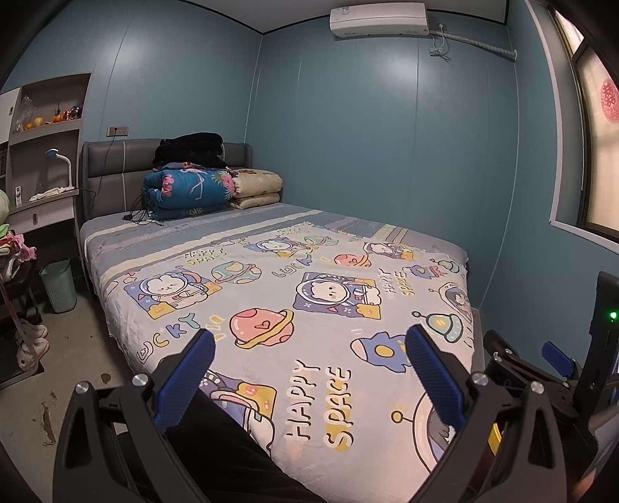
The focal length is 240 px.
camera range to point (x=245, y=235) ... 1.20 meters.
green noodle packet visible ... No.
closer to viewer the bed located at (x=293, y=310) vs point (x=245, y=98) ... The bed located at (x=293, y=310).
